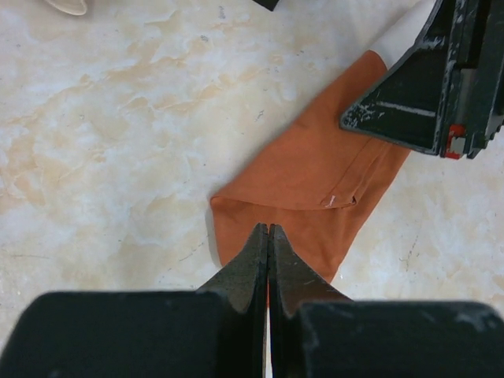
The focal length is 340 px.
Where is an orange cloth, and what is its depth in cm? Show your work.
Pixel: (310, 188)
Endpoints: (278, 137), (362, 223)
Apparent span = sqrt((362 - 278)**2 + (223 - 137)**2) = 120 px
Physical span ~ 9.5 cm
Depth = focal length * physical span / apparent span = 340 * 9.5 / 120 = 26.9 cm
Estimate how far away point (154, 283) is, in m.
0.226
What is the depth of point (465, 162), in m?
0.316
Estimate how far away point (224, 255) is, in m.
0.235
